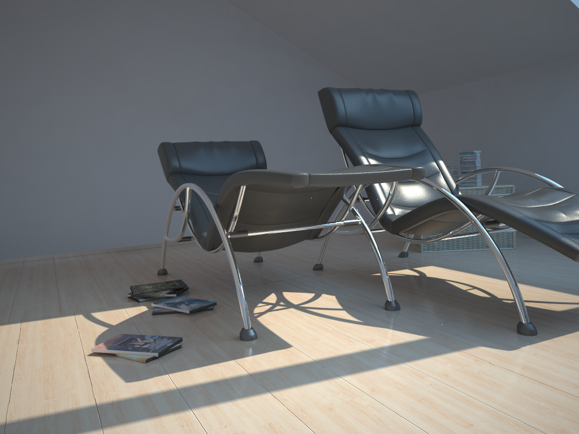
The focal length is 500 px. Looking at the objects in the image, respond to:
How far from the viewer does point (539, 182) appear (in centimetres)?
441

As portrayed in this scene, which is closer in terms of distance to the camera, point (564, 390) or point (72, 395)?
point (564, 390)

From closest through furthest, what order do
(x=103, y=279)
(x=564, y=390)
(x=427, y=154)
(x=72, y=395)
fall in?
(x=564, y=390) < (x=72, y=395) < (x=427, y=154) < (x=103, y=279)

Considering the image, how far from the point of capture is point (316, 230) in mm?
2934

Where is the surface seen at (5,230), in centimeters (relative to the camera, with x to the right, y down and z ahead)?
(-258, 13, 457)

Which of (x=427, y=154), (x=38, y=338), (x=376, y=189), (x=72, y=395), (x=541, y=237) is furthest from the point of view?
(x=427, y=154)

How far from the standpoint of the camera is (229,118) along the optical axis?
545cm

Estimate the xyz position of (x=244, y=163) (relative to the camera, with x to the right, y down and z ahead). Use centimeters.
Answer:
(-32, -39, 358)

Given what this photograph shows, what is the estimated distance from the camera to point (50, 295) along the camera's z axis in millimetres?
3165

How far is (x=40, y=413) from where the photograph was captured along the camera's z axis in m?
1.53

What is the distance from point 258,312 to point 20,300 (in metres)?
1.58

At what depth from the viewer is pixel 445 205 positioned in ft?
7.93

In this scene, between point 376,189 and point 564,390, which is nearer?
point 564,390

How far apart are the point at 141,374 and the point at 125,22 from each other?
4130 mm

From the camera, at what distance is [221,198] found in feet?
7.87

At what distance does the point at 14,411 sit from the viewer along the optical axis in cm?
155

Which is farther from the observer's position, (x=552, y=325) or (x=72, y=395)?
(x=552, y=325)

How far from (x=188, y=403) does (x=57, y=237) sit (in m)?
3.75

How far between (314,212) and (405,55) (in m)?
2.93

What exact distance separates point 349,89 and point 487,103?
2125 mm

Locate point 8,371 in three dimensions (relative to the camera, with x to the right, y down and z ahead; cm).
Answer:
(-106, 58, 190)

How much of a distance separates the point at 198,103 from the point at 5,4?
1901mm

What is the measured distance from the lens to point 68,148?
476 centimetres
